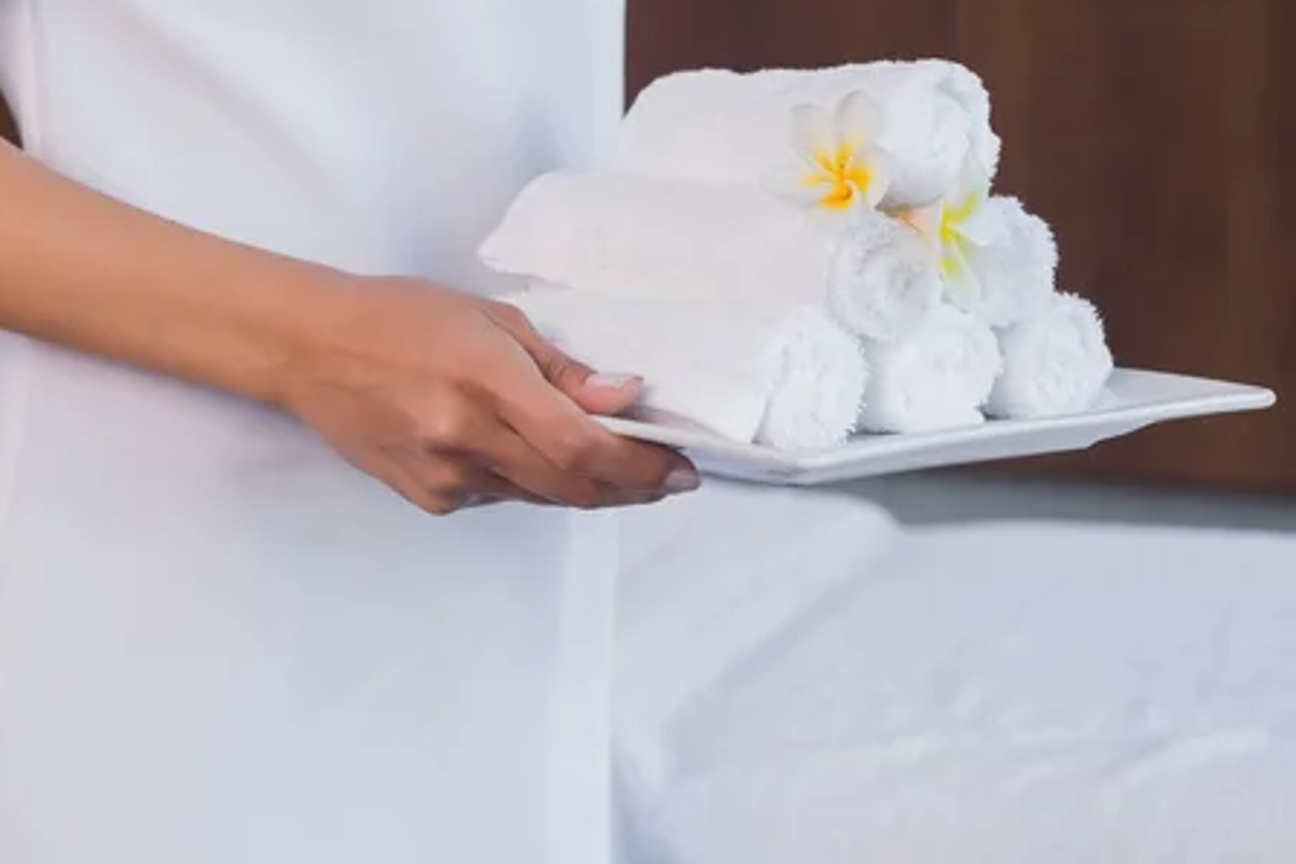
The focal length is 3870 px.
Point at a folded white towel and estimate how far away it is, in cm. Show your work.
Location: (714, 247)
Edge pixels: (500, 224), (935, 276)
Apparent size = √((935 − 500)² + (276 − 224)²) = 438 px
True size ≈ 16.8 cm
Depth = focal length × true size / apparent size = 3870 × 16.8 / 438 = 148.4 cm
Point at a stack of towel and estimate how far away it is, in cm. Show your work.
Location: (807, 259)
Edge pixels: (505, 218), (1091, 305)
Apparent size = √((1091 − 505)² + (305 − 218)²) = 592 px
True size ≈ 22.5 cm
Depth = focal length × true size / apparent size = 3870 × 22.5 / 592 = 147.1 cm
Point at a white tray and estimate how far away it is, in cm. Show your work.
Location: (955, 445)
Edge pixels: (619, 433), (1274, 398)
Apparent size = √((1274 − 619)² + (433 − 398)²) = 656 px
True size ≈ 24.0 cm
Depth = focal length × true size / apparent size = 3870 × 24.0 / 656 = 141.6 cm
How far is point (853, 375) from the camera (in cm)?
140.4
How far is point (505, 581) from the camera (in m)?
1.531
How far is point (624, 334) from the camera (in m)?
1.442
